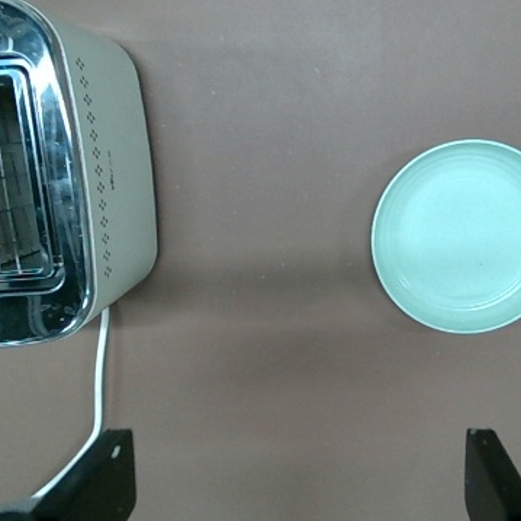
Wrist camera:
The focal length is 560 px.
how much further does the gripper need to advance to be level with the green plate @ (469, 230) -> 421 mm
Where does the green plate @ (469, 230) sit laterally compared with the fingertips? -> Right: 146 mm
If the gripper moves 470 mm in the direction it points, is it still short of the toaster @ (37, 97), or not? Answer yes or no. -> No
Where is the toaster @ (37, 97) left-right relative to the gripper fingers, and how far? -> Left: 196 mm
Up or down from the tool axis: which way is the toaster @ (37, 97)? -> Up
